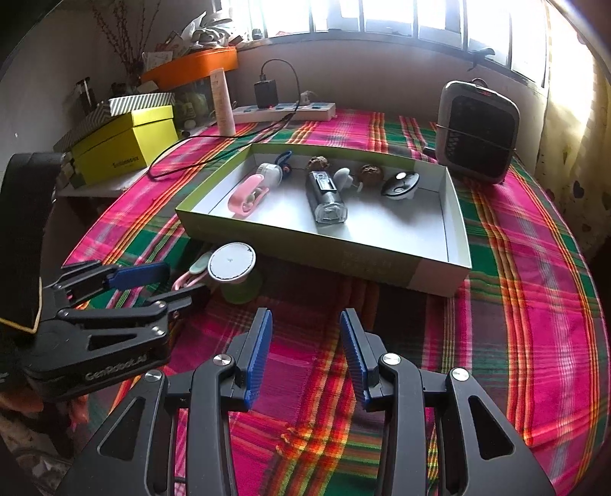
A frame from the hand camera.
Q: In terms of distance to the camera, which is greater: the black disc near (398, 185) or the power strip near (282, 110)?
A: I think the power strip.
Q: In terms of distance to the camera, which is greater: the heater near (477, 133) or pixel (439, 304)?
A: I think the heater near (477, 133).
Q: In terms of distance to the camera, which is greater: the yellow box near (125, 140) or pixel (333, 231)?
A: I think the yellow box near (125, 140).
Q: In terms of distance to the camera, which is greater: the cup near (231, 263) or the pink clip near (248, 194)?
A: I think the pink clip.
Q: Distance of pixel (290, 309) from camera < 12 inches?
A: yep
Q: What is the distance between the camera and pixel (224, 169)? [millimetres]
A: Depth: 240 millimetres.
